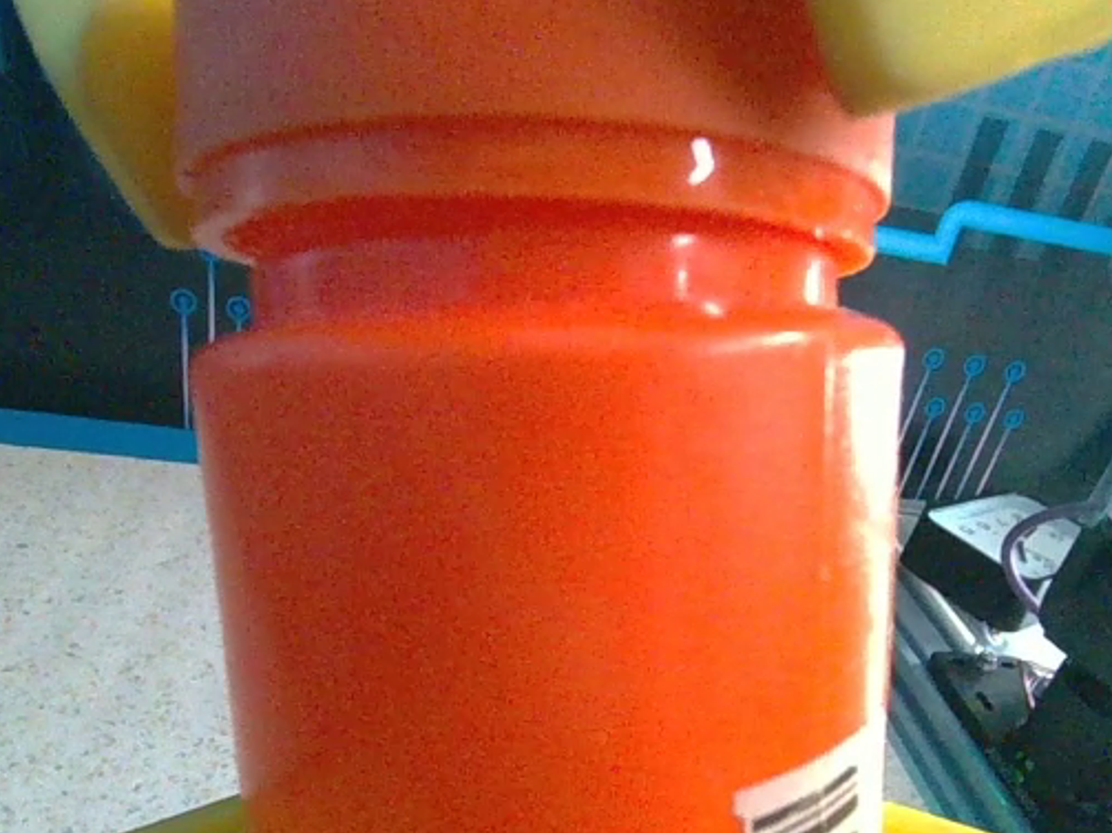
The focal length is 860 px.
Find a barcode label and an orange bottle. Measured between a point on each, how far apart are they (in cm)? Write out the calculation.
Barcode label: pixel (812, 829), depth ≈ 5.8 cm
Orange bottle: pixel (547, 425), depth ≈ 4.8 cm
Gap across the image ≈ 3.1 cm
Depth gap = 5.8 - 4.8 = 1.0 cm
Straight-line distance = sqrt(gap across the image^2 + depth gap^2) = sqrt(3.1^2 + 1.0^2) = 3.3 cm
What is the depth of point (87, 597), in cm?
44.9
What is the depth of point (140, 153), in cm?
6.1
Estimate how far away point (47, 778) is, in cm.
35.1
